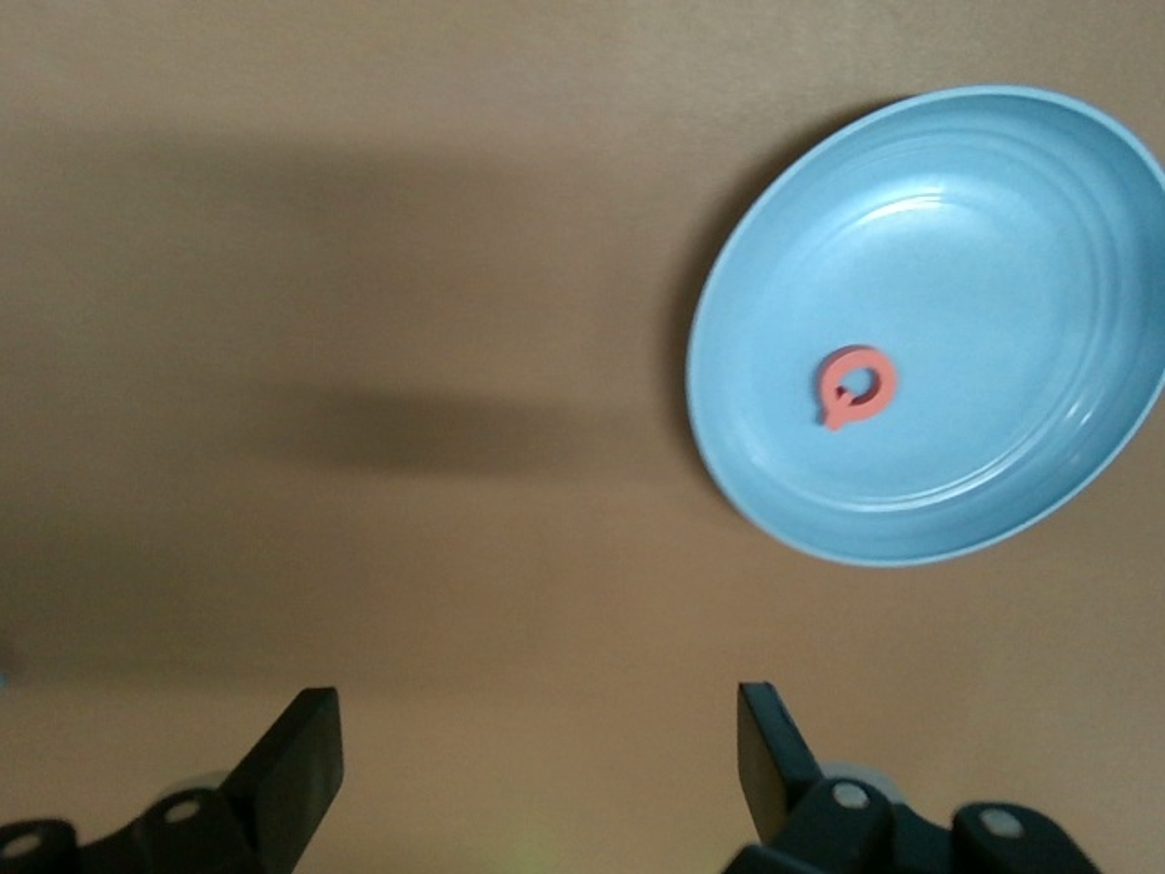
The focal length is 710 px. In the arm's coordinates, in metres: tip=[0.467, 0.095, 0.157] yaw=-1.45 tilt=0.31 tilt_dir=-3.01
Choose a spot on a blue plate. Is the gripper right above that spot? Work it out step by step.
Blue plate: at (972, 235)
Spot straight below the gripper: (555, 422)
Error right in the image ≈ 0.170 m
Error up in the image ≈ 0.079 m
Image right, in the arm's axes = (cos(yaw), sin(yaw)) = (cos(-1.45), sin(-1.45)) = (0.121, -0.993)
Image up, in the arm's axes = (-sin(yaw), cos(yaw)) = (0.993, 0.121)
Move = error right × image right + error up × image up = 0.170 × (0.121, -0.993) + 0.079 × (0.993, 0.121) = (0.099, -0.159) m
New position = tip + move = (0.467, 0.095) + (0.099, -0.159) = (0.566, -0.064) m
Length of the move = √(0.099² + (-0.159)²) = 0.187 m
Lined up (within 0.02 m)? 0.187 ≥ 0.02, so no
